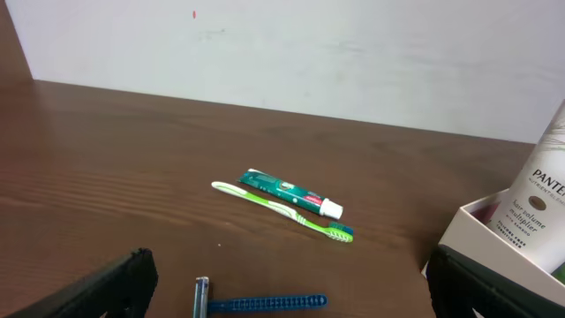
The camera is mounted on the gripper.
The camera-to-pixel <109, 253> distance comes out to 27.6 centimeters.
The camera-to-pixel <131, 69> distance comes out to 59.0 centimeters.
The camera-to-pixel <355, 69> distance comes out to 56.2 centimeters.
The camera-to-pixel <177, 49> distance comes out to 56.5 centimeters.
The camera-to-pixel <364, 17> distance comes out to 51.3 centimeters.
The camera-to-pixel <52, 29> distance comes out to 55.9 centimeters.
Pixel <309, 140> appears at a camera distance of 52.0 centimeters.
